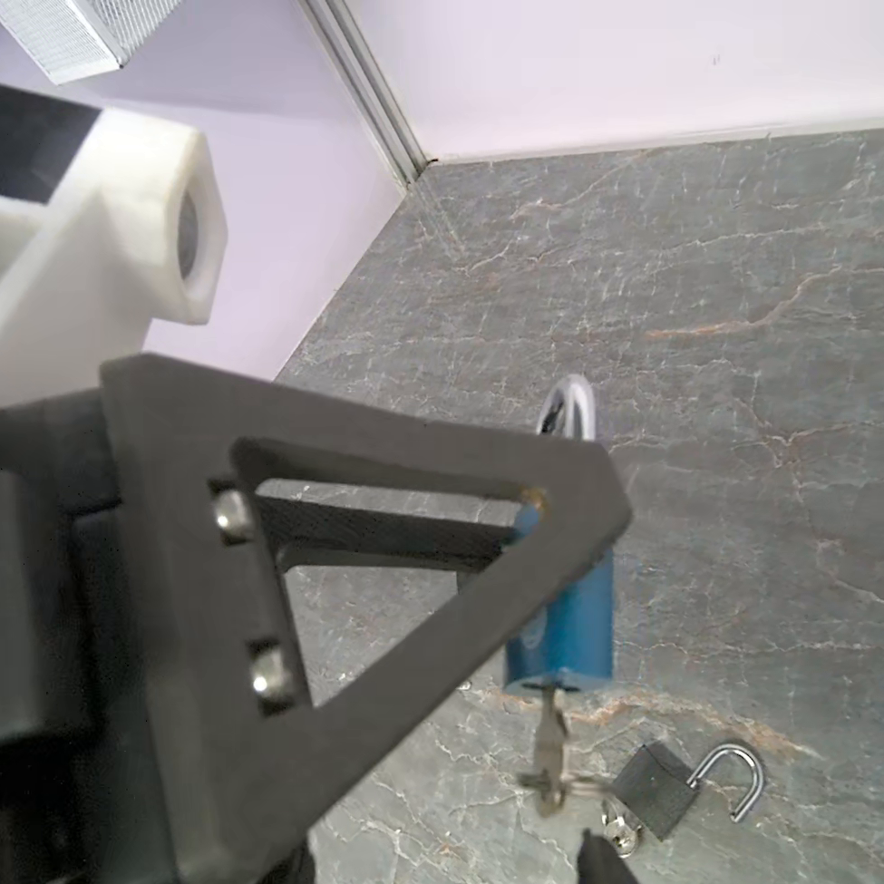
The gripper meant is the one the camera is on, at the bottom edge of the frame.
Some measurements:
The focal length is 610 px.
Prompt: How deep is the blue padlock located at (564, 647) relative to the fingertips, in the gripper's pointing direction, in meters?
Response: 0.020

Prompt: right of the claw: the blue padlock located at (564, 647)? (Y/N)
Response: Y

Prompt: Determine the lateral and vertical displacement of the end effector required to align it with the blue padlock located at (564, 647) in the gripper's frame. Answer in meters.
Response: right 0.021 and up 0.024

